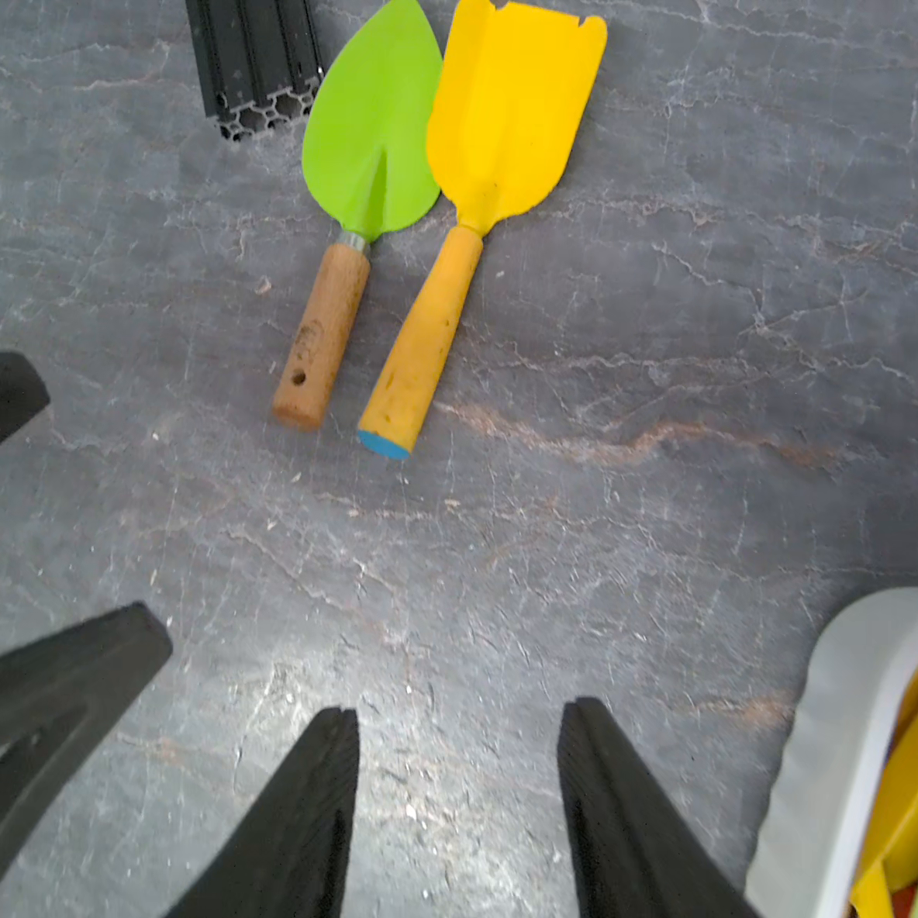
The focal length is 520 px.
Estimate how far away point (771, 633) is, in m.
0.217
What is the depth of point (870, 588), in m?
0.214
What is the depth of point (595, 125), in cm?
25.1
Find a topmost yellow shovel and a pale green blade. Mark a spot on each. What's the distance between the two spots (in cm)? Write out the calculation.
Topmost yellow shovel: at (524, 56), depth: about 24.2 cm
Pale green blade: at (369, 176), depth: about 26.0 cm
Gap across the image: about 8.7 cm
Depth gap = 26.0 - 24.2 = 1.8 cm
Distance = sqrt(gap across the image^2 + depth gap^2) = sqrt(8.7^2 + 1.8^2) = 8.9 cm
